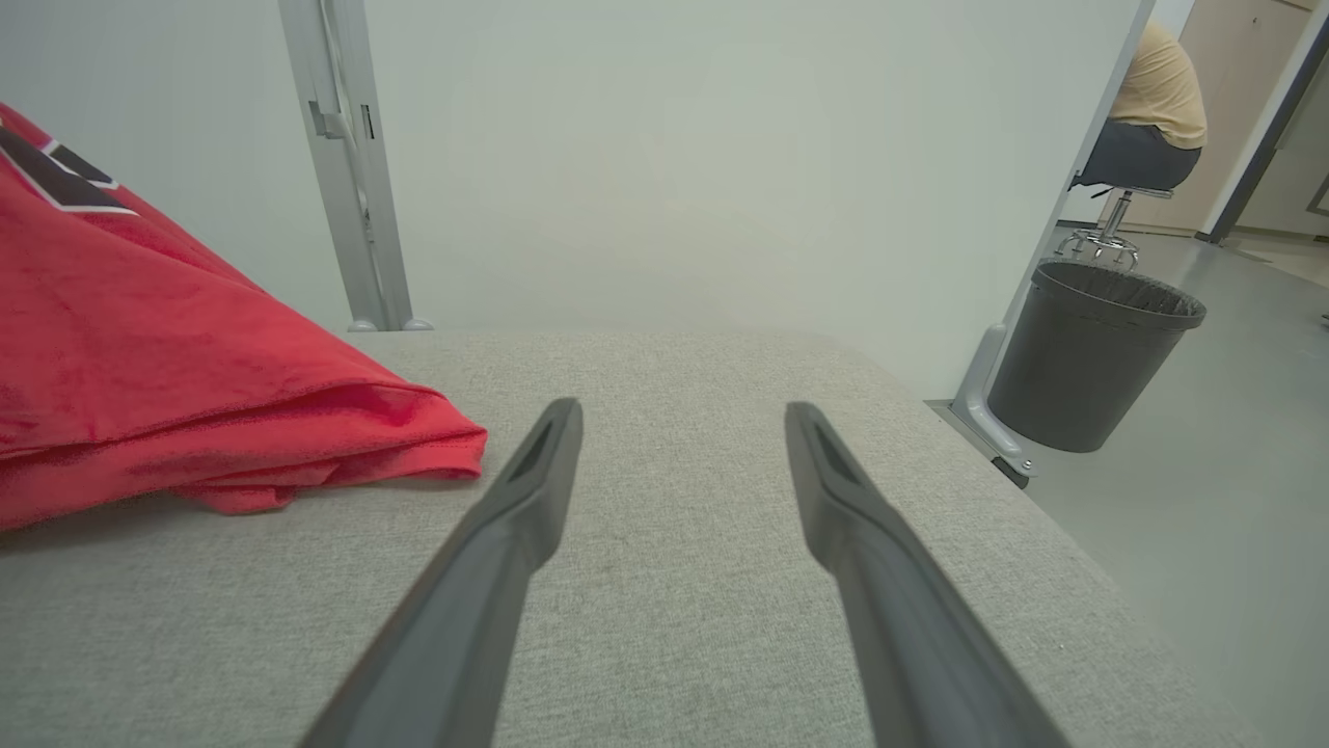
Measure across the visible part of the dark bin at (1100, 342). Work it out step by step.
Physical size: about 36.3 cm
Endpoints: (1062, 449), (1126, 273)
Size in pixels = sqrt((1126 - 1062)^2 + (449 - 273)^2) = 187 px
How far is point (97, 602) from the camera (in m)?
0.180
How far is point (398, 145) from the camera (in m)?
0.581
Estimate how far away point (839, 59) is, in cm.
63.1
